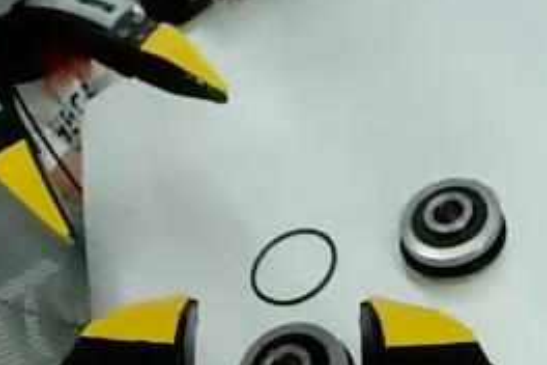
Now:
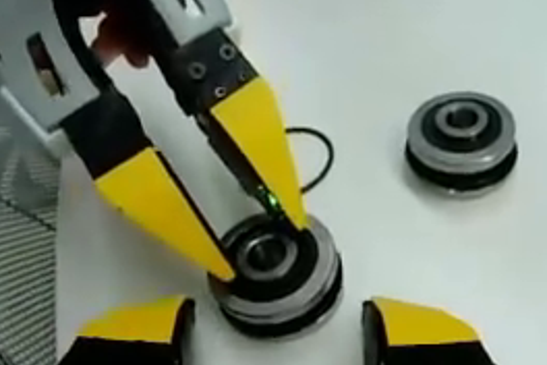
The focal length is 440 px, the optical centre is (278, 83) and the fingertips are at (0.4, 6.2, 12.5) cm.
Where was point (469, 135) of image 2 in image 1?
[457, 228]
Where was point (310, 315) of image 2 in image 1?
out of view
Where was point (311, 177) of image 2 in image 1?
[317, 282]
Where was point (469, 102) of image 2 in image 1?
[453, 192]
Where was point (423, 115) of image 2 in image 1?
[412, 212]
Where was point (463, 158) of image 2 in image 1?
[454, 252]
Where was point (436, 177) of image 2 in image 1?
[431, 271]
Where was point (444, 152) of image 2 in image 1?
[436, 249]
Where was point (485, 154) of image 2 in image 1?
[476, 242]
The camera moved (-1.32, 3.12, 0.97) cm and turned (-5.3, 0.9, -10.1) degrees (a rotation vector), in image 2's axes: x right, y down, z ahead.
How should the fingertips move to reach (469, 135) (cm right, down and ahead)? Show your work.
In image 1: (457, 228)
Lens distortion: too large to triangulate
Depth by eye: about 14.3 cm
Right of the camera: about 6.7 cm
Down from the camera: about 1.8 cm
From the fingertips = (right, down, depth) - fingertips = (6.7, 1.8, 14.3) - (0.4, 6.2, 12.5) = (6.3, -4.4, 1.8) cm
Between the fingers? no
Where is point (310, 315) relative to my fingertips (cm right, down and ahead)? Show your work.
In image 1: out of view, so can't triangulate
Depth by eye: about 11.5 cm
Right of the camera: about 0.9 cm
Down from the camera: about 6.8 cm
From the fingertips = (right, down, depth) - fingertips = (0.9, 6.8, 11.5) - (0.4, 6.2, 12.5) = (0.5, 0.6, -1.0) cm
Between the fingers? yes
